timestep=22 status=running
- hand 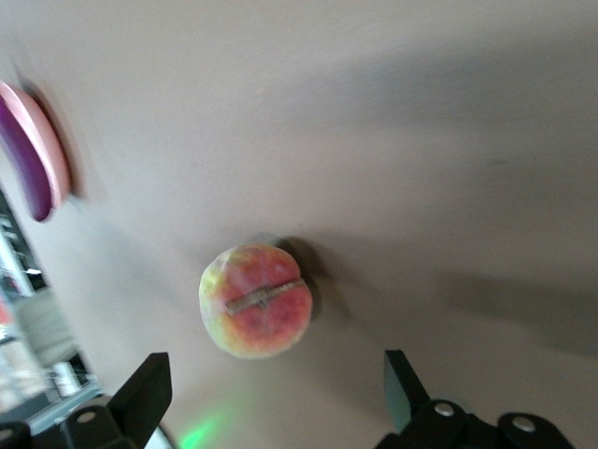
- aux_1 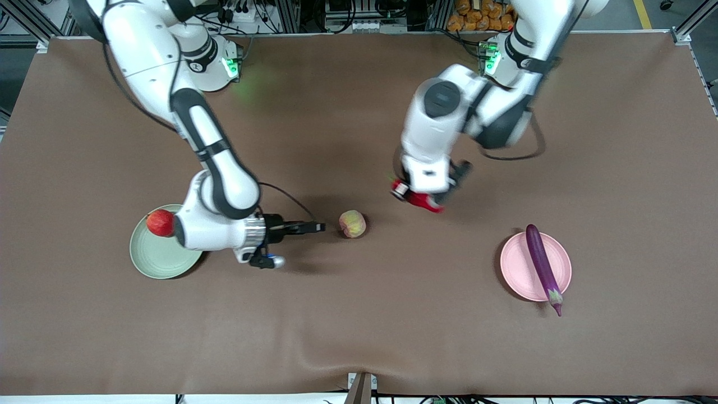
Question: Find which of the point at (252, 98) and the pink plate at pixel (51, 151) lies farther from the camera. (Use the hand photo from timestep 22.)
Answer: The pink plate at pixel (51, 151)

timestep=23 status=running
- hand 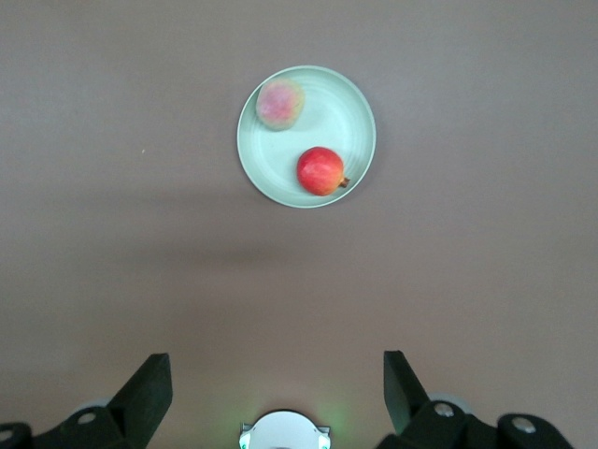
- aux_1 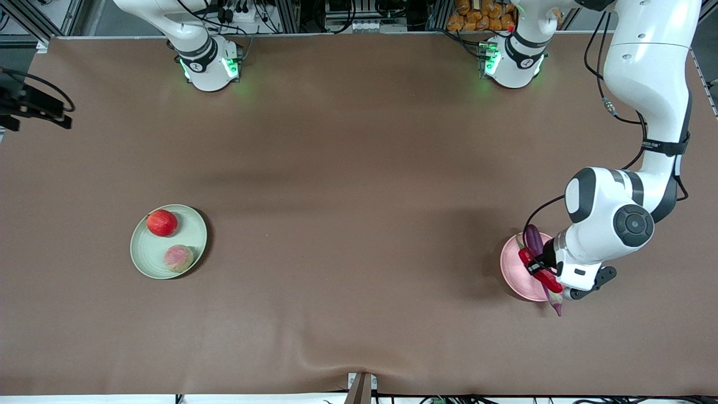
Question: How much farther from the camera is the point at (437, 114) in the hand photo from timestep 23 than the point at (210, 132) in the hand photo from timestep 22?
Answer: 31.8 centimeters

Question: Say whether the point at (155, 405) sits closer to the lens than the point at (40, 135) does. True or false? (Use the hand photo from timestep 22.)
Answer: True

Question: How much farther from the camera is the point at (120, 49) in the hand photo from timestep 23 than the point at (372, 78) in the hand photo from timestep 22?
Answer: 40.7 centimeters

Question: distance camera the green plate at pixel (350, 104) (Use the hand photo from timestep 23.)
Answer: 58.2 centimeters

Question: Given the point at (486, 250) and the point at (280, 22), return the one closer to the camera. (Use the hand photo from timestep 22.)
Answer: The point at (486, 250)

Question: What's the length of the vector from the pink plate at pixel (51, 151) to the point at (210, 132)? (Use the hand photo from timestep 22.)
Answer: 35.9 centimeters

